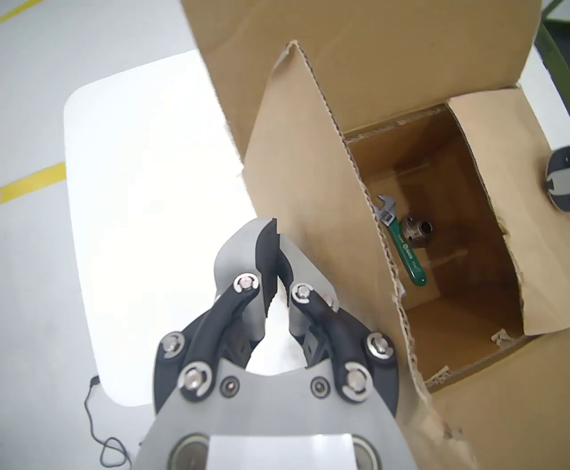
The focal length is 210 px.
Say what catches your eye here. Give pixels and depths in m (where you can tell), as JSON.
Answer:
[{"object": "green-handled wrench", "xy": [403, 249], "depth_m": 0.326}, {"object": "metal fitting", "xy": [416, 228], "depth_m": 0.311}, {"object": "thin black cable", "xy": [92, 425]}]

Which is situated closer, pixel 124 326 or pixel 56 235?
pixel 124 326

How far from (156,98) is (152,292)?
1.140 ft

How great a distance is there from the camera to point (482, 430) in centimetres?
14.6

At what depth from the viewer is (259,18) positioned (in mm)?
122

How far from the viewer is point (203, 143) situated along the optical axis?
365 millimetres

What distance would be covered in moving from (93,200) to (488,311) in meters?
0.60

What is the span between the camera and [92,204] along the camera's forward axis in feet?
1.16

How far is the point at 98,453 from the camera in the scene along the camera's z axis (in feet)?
2.86

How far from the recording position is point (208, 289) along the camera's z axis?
1.104 feet

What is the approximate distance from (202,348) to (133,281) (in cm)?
34.5

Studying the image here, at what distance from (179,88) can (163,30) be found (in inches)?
48.63

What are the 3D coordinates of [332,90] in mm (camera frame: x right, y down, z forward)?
(44, -117, 164)

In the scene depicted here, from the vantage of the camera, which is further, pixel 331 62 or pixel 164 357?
pixel 331 62

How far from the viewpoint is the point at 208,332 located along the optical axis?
72 mm

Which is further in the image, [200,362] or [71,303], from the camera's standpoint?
[71,303]

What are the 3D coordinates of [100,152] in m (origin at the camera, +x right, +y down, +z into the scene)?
(-0.318, -0.154, 0.364)

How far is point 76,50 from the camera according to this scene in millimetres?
1102
